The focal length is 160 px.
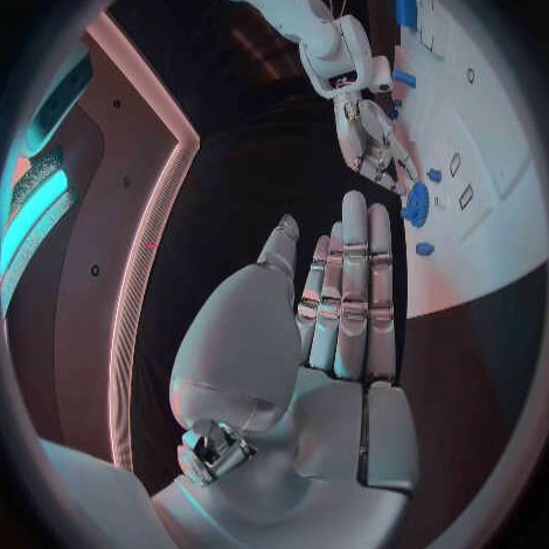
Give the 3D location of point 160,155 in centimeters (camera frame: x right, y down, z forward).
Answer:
(-115.2, -95.0, 117.5)

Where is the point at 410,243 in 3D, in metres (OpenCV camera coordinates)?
(0.252, -0.046, 0.225)

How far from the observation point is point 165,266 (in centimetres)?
106.1

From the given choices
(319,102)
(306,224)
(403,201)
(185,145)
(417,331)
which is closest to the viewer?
(417,331)

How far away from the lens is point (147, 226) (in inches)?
44.53

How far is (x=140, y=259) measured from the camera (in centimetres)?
107.9

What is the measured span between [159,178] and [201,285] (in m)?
1.126

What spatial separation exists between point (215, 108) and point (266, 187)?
1.166 m

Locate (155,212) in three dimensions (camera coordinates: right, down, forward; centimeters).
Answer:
(-110.8, -46.4, 118.9)

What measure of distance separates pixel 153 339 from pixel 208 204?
883 millimetres

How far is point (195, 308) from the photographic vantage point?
0.822 m

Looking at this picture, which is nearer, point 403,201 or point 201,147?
point 403,201

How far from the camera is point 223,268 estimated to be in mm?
818

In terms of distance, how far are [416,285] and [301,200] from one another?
62.7 centimetres

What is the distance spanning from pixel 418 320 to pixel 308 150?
903mm

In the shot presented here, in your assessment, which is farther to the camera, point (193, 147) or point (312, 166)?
point (193, 147)

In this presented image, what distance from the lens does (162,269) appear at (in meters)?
1.066

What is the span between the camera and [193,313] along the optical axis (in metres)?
0.820

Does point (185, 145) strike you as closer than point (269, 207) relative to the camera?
No

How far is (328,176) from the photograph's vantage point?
0.717 m

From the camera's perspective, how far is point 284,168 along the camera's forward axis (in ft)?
2.746

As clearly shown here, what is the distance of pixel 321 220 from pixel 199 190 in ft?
3.325

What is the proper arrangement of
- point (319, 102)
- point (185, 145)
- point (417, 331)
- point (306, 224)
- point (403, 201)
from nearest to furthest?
1. point (417, 331)
2. point (403, 201)
3. point (306, 224)
4. point (319, 102)
5. point (185, 145)
